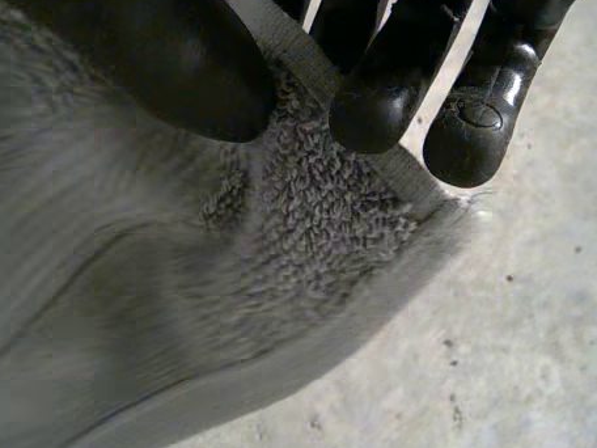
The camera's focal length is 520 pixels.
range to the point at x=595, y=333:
27 inches
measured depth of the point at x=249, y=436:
20 inches
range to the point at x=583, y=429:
25 inches
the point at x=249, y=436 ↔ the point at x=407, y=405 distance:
7 inches
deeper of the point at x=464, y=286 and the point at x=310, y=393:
the point at x=464, y=286
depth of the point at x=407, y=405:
23 inches
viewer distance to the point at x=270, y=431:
21 inches
